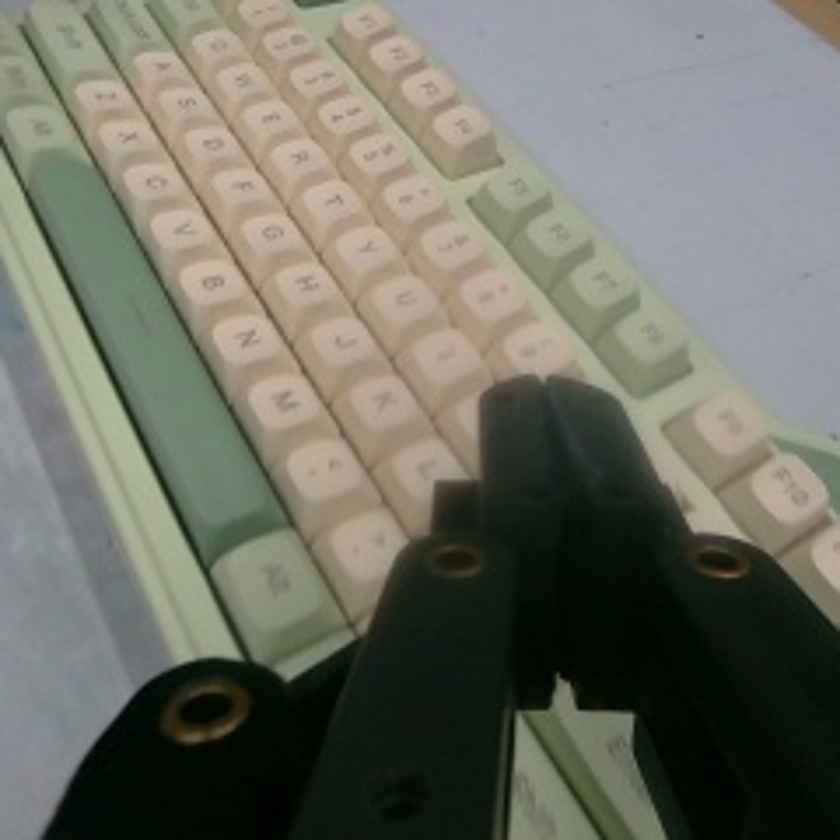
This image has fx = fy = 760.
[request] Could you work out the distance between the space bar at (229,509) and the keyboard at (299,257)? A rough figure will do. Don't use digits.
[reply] Seventy-one millimetres
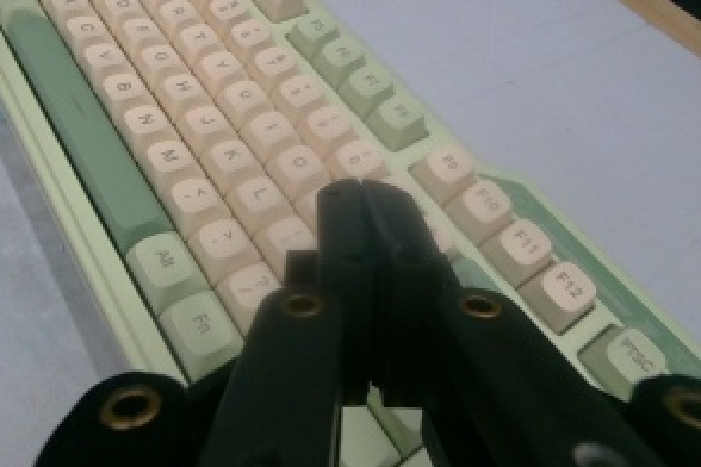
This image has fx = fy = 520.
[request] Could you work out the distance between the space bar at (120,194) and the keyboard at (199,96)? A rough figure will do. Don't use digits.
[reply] Fifty-one millimetres
